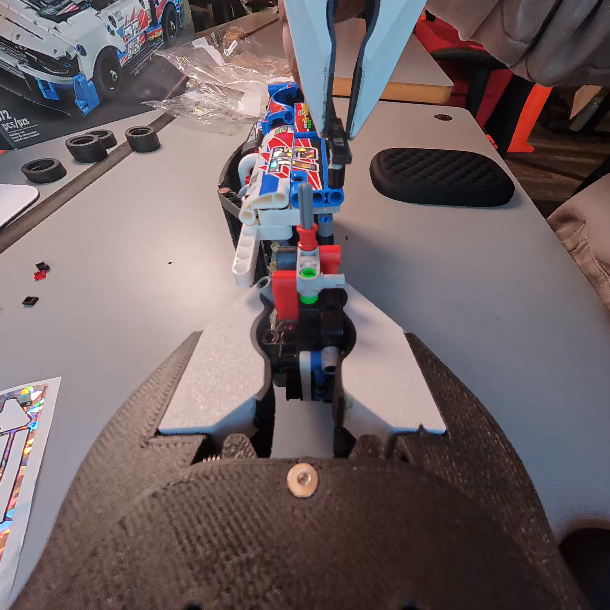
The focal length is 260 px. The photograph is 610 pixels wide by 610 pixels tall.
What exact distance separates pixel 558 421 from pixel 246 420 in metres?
0.22

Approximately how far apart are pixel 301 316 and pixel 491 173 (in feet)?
1.31

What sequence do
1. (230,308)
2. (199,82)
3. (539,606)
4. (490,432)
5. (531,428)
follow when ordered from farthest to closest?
(199,82), (531,428), (230,308), (490,432), (539,606)

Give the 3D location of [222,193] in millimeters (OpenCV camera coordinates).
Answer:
(-47, -64, 146)

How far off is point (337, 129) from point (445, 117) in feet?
1.94

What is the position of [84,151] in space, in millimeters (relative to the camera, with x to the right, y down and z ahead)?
(-309, -216, 358)

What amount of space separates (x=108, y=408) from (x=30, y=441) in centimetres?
4.2

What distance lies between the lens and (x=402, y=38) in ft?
0.32

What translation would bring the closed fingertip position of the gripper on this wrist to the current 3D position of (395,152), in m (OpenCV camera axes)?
(0.134, -0.211, 0.225)

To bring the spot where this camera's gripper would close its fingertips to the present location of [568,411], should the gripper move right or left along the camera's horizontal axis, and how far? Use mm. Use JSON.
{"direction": "right", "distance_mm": 182}

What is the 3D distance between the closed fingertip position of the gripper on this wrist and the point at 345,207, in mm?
208

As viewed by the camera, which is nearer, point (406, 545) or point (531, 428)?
point (406, 545)

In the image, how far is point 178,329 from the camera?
0.21 meters

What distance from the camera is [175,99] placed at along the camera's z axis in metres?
0.49

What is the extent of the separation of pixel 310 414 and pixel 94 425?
13.8 cm

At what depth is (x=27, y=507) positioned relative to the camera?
0.450 ft

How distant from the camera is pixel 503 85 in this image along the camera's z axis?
0.87 meters

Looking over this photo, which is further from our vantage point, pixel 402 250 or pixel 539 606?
pixel 402 250

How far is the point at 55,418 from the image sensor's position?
16.5 cm

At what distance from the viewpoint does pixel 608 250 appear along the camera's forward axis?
9.41 inches

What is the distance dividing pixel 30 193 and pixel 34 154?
13.1cm

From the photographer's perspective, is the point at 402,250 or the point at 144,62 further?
the point at 144,62

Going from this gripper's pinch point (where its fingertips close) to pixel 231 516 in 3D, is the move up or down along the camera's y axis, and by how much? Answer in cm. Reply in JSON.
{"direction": "down", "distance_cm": 5.2}

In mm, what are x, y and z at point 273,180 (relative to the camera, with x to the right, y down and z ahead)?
(-14, -56, 115)

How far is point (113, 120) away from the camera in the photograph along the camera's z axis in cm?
46.5

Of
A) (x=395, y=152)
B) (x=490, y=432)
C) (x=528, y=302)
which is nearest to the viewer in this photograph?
(x=490, y=432)

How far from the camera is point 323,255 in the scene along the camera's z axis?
3.74 inches
